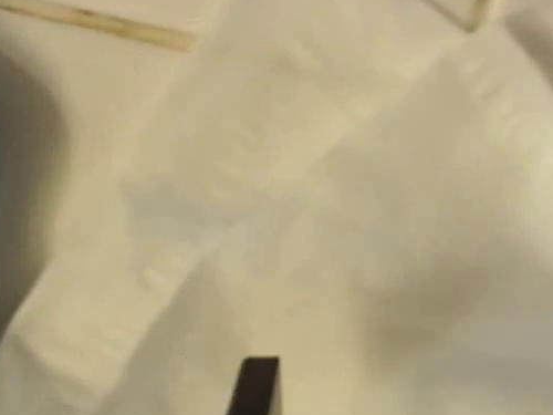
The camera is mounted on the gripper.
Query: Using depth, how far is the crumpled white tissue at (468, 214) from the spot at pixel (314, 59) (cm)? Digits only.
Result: 4.9
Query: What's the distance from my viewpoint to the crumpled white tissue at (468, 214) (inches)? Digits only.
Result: 7.2
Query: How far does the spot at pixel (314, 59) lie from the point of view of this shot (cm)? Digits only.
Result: 18.0
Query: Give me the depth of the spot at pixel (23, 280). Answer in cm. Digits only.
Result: 19.6
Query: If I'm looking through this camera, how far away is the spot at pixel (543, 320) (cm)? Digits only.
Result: 18.5
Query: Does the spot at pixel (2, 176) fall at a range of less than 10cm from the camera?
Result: No
